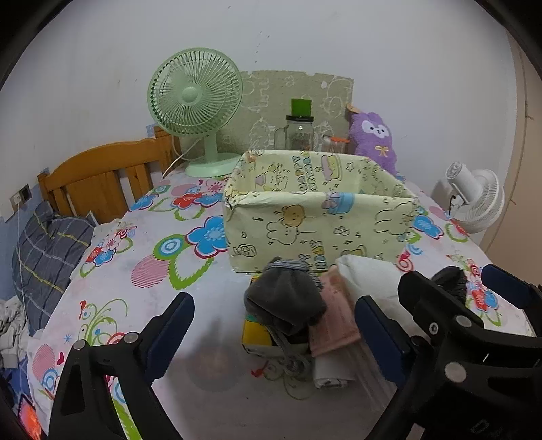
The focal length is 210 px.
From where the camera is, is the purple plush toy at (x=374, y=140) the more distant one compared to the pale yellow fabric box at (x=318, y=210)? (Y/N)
Y
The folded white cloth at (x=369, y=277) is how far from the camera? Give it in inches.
Somewhere near 5.6 inches.
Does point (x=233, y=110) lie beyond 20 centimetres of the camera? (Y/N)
Y
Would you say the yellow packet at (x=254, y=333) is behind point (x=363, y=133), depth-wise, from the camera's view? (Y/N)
N
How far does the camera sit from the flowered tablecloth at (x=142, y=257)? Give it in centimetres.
Its depth is about 24.8 centimetres.
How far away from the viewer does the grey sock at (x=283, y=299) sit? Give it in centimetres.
It's roughly 13.4 centimetres from the lens.
